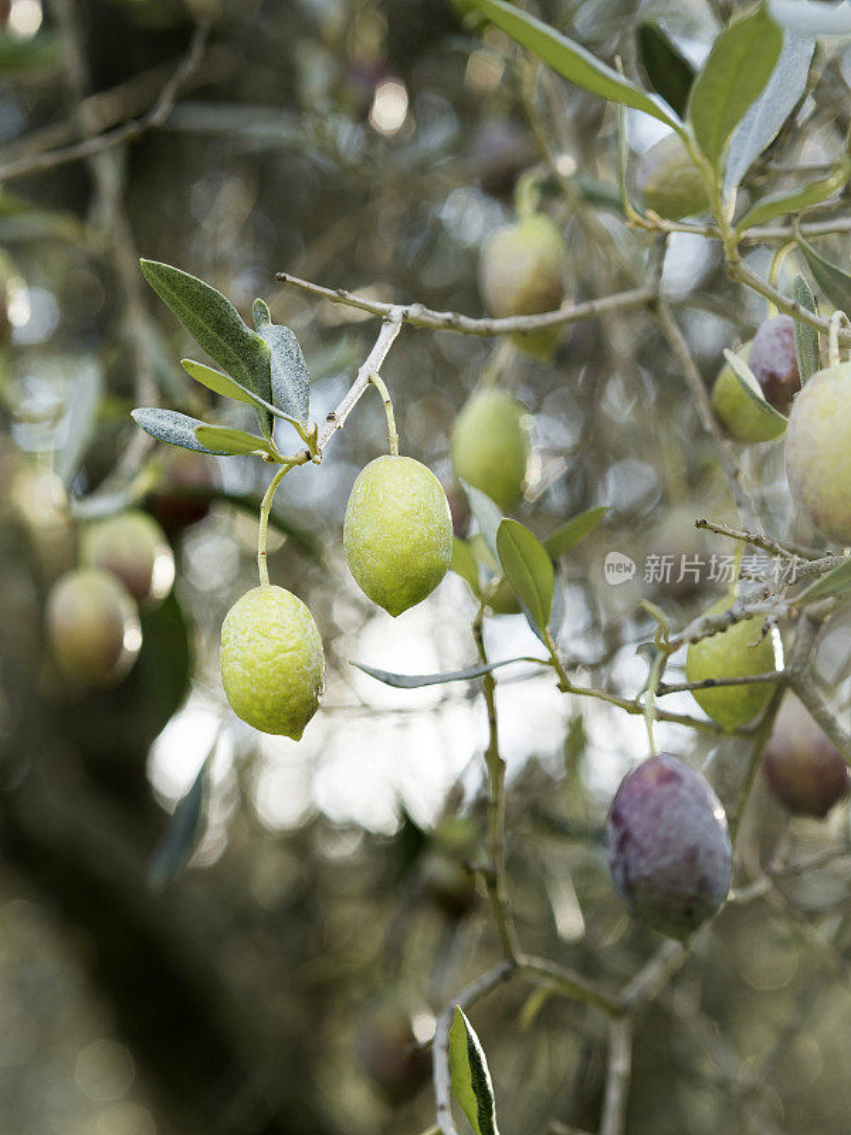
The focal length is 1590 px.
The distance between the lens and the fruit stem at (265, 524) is 8 in.
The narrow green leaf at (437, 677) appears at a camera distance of 9 in.
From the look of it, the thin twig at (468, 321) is 9 in from the camera.
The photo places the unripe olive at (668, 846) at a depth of 9 in.
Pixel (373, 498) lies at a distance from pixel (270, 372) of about 1 in.
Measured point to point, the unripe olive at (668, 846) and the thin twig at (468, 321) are 3 in apart.
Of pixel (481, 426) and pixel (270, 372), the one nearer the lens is pixel (270, 372).
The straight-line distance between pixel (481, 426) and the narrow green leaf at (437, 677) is 3 in.
